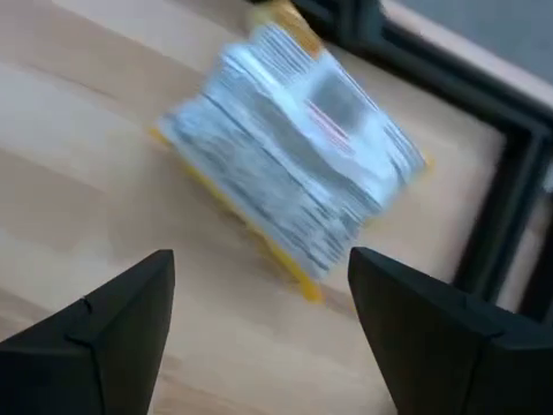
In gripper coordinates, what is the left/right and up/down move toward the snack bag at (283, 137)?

right by 1.4 centimetres; up by 2.1 centimetres

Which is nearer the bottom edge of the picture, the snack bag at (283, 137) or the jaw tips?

the jaw tips

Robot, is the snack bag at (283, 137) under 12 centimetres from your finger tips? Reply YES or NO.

YES

